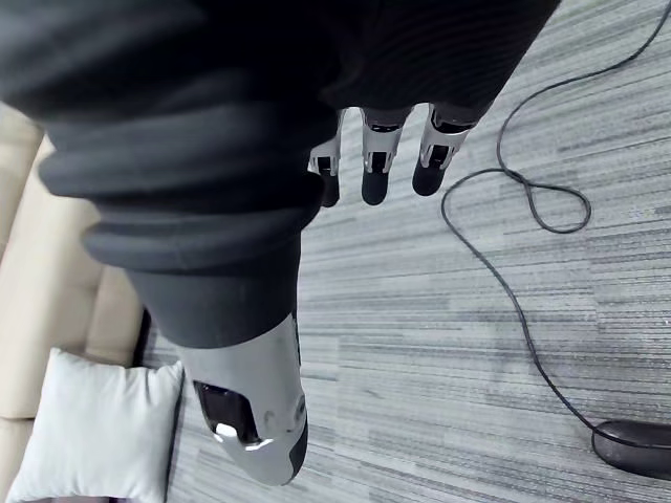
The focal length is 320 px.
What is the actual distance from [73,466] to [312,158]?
114.7cm

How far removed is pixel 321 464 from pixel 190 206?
2.580ft

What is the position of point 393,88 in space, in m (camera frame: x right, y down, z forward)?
(0.015, -0.040, 0.072)

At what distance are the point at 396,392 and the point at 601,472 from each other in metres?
0.324

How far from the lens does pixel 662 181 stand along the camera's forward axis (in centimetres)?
49.0

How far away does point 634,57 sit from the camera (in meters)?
0.557

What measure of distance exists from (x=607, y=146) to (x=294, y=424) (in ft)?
2.390

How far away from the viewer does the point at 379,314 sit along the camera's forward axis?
69.7 centimetres

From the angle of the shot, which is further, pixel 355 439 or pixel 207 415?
pixel 355 439

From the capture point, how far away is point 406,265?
0.691m

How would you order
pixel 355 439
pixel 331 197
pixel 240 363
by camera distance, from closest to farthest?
pixel 240 363 < pixel 331 197 < pixel 355 439

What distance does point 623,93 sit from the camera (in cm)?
55.1

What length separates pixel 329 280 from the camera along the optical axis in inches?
31.37

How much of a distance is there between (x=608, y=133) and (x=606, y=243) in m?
0.203

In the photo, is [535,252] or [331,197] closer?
[331,197]

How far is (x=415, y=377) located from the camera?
62.5 cm

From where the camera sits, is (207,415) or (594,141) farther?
(594,141)

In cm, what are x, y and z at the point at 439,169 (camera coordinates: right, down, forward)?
(5.8, -4.9, 16.3)

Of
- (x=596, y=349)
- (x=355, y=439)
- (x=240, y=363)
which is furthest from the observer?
(x=355, y=439)

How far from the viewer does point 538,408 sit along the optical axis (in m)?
0.514

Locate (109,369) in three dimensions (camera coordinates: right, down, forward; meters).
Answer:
(-0.714, 0.346, 1.030)

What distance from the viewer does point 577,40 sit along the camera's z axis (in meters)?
0.622

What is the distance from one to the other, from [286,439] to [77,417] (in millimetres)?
1153
